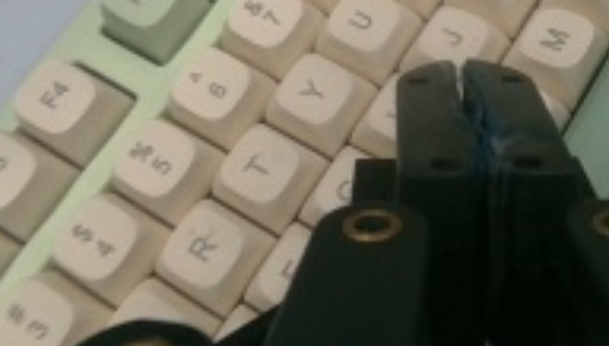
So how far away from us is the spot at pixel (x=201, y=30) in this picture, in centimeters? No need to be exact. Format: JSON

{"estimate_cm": 16}

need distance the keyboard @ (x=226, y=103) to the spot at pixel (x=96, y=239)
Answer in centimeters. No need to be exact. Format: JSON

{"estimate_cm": 4}

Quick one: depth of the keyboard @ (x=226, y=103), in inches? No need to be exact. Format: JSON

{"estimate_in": 6}

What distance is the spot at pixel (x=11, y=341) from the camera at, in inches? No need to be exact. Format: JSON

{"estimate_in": 5}

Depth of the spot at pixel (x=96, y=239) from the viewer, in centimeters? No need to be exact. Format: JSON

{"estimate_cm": 14}

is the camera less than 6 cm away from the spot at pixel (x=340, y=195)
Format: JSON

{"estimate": false}

